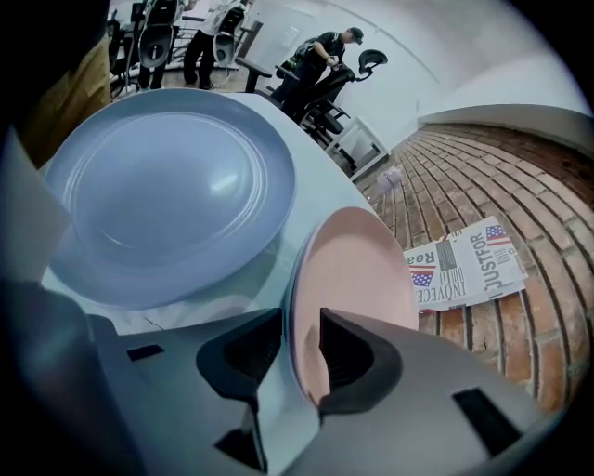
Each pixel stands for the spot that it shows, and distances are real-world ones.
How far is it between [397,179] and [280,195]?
673 mm

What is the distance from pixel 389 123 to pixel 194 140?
2996mm

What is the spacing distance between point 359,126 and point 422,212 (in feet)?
5.295

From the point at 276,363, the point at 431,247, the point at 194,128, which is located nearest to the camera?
the point at 276,363

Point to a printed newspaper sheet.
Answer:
[469,265]

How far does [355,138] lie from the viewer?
2246 mm

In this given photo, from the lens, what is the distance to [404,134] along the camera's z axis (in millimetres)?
1741

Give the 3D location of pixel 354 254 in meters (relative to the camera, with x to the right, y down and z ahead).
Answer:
(0.069, 0.016, 0.174)

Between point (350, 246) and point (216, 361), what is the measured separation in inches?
6.60

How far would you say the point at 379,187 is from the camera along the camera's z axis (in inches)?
24.30

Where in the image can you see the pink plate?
[356, 280]

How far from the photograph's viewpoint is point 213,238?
107 mm

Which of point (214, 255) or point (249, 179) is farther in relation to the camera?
point (249, 179)

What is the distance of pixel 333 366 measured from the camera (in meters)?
0.081

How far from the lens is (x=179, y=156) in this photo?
0.109m

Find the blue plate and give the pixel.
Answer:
(167, 195)

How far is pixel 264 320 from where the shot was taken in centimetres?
8.4

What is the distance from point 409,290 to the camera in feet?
0.672

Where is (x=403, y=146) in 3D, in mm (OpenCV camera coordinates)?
(1456, -1343, 1505)

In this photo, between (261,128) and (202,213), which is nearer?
(202,213)
